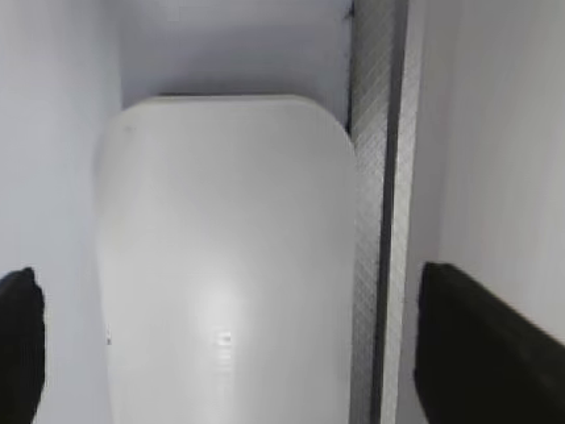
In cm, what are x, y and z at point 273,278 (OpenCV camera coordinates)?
(-0.3, 1.9, 18.7)

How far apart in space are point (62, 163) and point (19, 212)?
2.1 cm

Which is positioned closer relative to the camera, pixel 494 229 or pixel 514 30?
pixel 514 30

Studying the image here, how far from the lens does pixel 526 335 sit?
9.6 cm

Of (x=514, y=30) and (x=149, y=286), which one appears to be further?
(x=149, y=286)

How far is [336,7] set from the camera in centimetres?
15.8

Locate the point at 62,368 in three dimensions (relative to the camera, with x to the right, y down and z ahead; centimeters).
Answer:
(-6.9, 4.9, 20.1)

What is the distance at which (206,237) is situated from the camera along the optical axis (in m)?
0.182

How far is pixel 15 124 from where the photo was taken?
0.170 meters

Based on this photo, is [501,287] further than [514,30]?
Yes

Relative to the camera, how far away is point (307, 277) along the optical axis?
188 millimetres

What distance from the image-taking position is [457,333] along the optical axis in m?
0.104

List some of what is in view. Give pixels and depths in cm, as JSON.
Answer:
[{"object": "frame rail", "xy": [382, 146], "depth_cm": 17.4}, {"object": "eraser", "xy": [224, 315], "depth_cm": 19.2}]

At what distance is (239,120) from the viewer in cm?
16.8

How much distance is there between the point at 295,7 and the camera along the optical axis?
158 mm

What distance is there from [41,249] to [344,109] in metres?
0.096

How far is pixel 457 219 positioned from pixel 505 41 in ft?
0.160

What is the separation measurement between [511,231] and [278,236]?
0.064m
